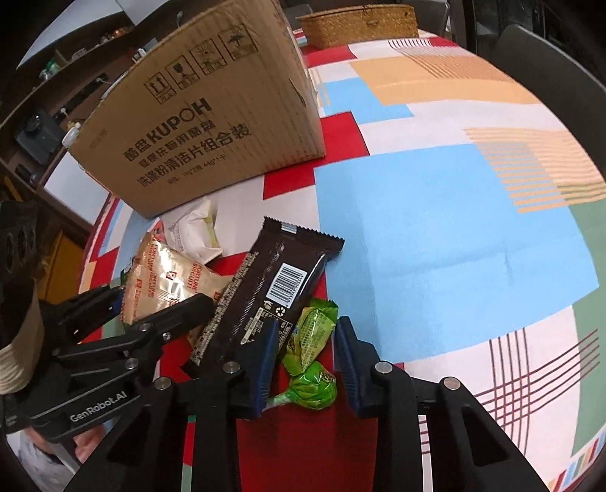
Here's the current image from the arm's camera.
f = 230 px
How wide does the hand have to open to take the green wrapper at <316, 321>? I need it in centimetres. 1.9 centimeters
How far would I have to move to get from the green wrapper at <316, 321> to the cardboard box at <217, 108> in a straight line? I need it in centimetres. 15.6 centimeters
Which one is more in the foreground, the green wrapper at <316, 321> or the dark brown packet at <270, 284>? The green wrapper
